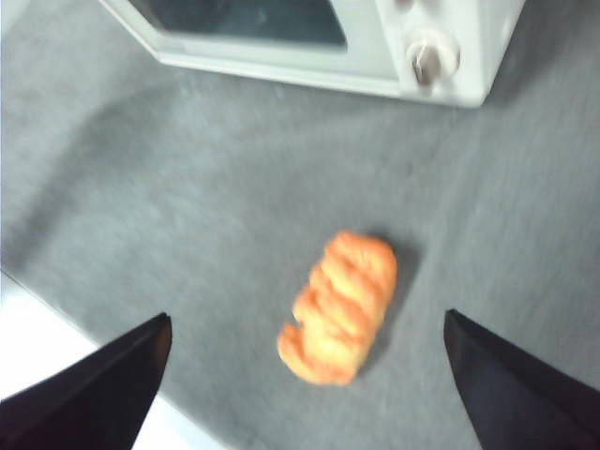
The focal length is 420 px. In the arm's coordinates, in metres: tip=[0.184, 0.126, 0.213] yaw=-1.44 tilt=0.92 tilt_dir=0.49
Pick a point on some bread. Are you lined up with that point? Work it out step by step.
Bread: pixel (338, 311)
Where the gripper would land, going straight down: (428, 391)
Offset right in the picture ~ -0.047 m
Offset up in the picture ~ 0.048 m
Picture right, in the arm's axes = (cos(yaw), sin(yaw)) = (cos(-1.44), sin(-1.44)) = (0.130, -0.991)
Picture up, in the arm's axes = (-sin(yaw), cos(yaw)) = (0.991, 0.130)
Move = offset right * picture right + offset up * picture up = -0.047 * (0.130, -0.991) + 0.048 * (0.991, 0.130) = (0.041, 0.053) m
Goal = tip + move = (0.184, 0.126) + (0.041, 0.053) = (0.225, 0.179) m
Length of the move = sqrt(0.041**2 + 0.053**2) = 0.067 m
Lined up (within 0.02 m)? 0.067 >= 0.02, so no
